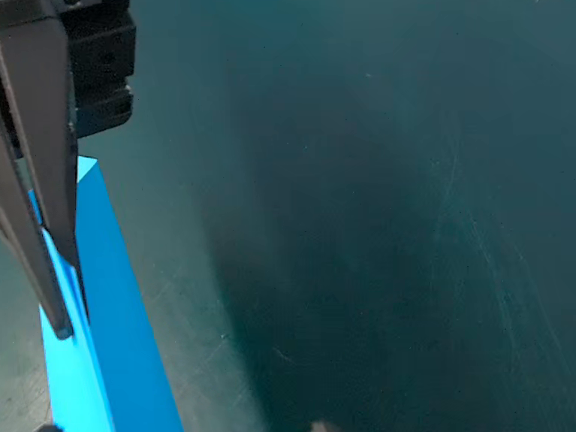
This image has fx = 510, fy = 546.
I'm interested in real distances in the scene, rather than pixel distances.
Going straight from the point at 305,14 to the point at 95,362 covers 381 mm.
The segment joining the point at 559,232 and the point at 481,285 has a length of 51 mm.
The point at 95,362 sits 123 mm from the camera.
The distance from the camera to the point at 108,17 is 151 mm.
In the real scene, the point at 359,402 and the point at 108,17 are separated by 211 mm, point to point.
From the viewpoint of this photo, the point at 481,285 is 301 mm away.
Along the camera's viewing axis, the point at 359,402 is 275 mm out.
